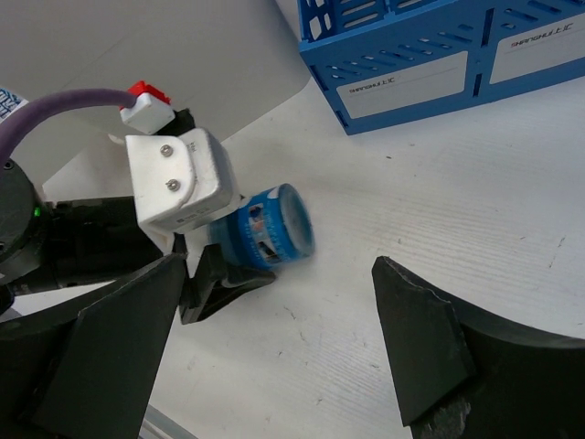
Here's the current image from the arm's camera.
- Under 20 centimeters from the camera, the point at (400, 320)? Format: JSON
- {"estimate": true}
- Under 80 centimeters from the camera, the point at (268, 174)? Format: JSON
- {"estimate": true}
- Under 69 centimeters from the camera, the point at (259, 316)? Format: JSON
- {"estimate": true}
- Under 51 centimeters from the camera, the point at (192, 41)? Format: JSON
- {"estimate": true}
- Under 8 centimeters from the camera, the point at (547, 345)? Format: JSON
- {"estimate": true}
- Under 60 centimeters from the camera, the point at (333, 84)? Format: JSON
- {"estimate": true}
